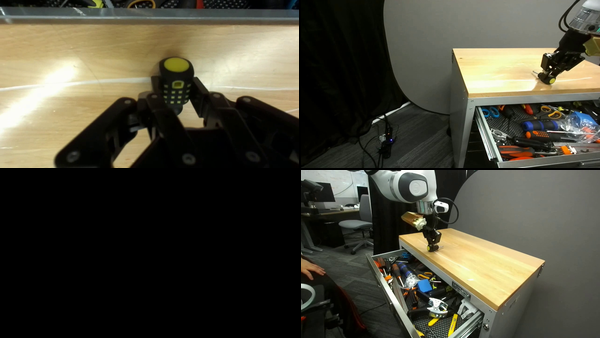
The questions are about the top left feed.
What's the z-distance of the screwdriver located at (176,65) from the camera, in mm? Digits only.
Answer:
156
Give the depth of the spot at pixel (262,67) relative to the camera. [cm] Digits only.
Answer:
18.2
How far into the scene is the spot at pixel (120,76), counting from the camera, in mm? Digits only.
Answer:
180
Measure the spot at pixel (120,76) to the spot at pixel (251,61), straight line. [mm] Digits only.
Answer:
136
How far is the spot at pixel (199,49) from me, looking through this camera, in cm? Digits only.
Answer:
16.9
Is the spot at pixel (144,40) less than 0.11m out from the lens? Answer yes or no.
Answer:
no
